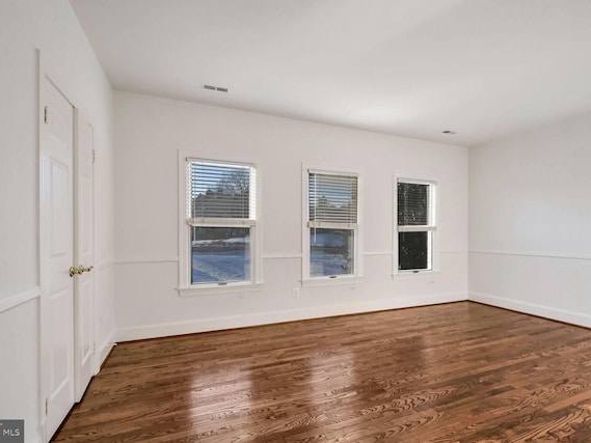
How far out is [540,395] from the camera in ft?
8.33

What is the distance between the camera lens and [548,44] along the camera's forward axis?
271 centimetres

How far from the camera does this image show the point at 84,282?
242 cm

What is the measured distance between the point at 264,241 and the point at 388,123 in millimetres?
2554

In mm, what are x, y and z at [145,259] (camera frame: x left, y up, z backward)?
(1774, -455, -3671)

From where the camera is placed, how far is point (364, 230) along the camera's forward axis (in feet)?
16.6

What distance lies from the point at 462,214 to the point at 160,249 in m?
5.29

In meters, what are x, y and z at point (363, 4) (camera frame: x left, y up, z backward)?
(-0.47, 1.51, -2.21)

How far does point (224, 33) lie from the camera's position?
253cm

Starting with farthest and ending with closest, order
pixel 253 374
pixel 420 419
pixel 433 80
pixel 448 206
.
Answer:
pixel 448 206, pixel 433 80, pixel 253 374, pixel 420 419

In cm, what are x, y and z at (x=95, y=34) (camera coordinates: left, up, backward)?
(163, 152, -251)

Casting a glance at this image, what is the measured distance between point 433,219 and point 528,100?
7.77 feet

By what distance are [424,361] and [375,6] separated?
313 centimetres

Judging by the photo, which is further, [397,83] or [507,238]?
[507,238]

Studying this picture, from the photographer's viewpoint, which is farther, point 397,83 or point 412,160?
point 412,160

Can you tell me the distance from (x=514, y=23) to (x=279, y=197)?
2953 mm

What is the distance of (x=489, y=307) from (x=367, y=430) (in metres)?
4.49

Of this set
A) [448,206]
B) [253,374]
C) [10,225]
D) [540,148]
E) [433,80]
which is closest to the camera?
[10,225]

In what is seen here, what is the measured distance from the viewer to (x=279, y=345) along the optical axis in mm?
3527

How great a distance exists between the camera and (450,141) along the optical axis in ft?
18.6

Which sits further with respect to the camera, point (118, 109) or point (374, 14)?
point (118, 109)

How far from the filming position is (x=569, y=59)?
296cm

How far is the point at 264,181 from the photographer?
14.1 feet
